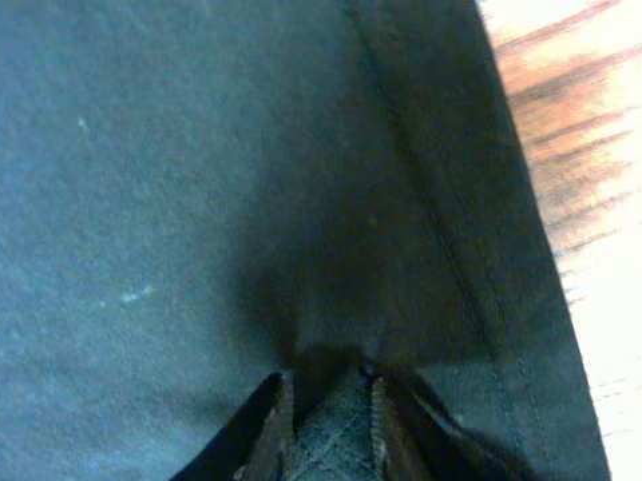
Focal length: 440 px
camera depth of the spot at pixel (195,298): 9.8 centimeters.
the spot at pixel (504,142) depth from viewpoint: 8.1 centimeters.
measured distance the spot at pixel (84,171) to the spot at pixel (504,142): 8.5 centimeters.
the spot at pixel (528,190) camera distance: 8.3 centimeters.
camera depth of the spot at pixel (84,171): 9.2 centimeters.
